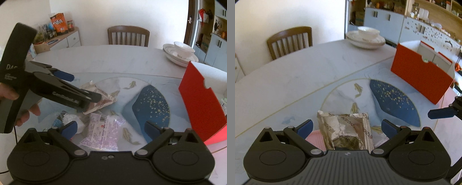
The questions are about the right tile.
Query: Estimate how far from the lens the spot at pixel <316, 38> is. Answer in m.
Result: approximately 1.041 m
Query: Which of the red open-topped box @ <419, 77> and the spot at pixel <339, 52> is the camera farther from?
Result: the spot at pixel <339, 52>
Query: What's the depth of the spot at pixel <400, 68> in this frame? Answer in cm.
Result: approximately 31.4 cm
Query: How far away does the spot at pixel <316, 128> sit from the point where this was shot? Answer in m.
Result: approximately 0.202 m
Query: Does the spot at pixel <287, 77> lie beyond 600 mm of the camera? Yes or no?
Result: no
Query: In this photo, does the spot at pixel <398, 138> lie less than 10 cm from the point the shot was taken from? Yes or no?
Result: yes
